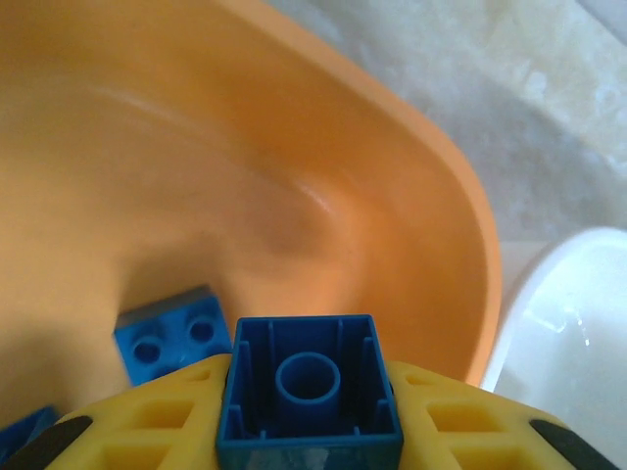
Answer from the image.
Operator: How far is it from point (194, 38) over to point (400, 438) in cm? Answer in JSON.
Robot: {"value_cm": 9.8}
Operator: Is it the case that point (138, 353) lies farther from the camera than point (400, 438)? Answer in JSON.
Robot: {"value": true}
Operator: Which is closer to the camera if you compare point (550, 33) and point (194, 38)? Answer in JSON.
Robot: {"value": "point (194, 38)"}
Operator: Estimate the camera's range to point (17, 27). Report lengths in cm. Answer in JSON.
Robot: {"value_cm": 9.2}
